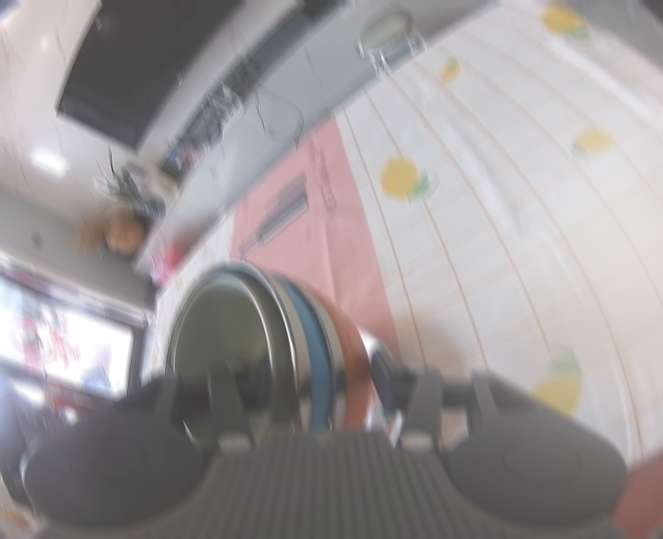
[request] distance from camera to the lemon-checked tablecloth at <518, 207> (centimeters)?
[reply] 22.0
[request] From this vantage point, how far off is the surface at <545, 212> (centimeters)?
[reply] 20.1
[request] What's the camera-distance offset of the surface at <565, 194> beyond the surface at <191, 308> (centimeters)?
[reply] 2.5
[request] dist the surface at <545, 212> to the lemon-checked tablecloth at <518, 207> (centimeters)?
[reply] 2.5
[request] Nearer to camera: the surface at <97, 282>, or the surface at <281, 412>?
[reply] surface at <281, 412>
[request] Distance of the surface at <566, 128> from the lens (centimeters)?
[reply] 19.7
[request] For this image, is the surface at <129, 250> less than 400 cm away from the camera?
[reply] Yes.
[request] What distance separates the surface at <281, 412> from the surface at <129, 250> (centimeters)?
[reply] 254.8
